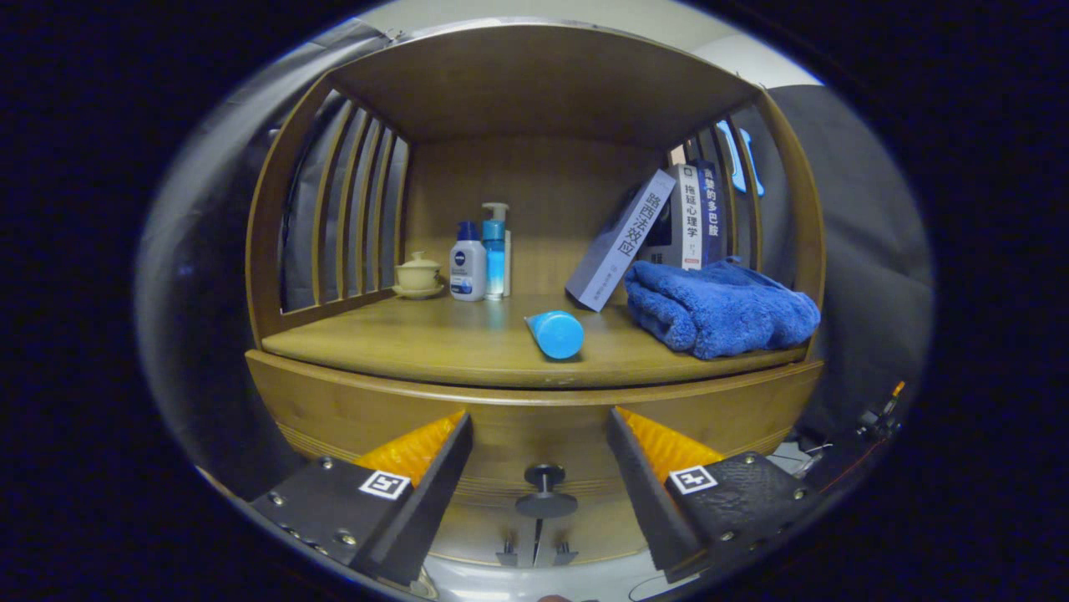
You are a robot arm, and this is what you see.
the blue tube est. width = 3.2 centimetres
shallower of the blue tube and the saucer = the blue tube
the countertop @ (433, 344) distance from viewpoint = 20.9 centimetres
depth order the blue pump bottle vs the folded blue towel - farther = the blue pump bottle
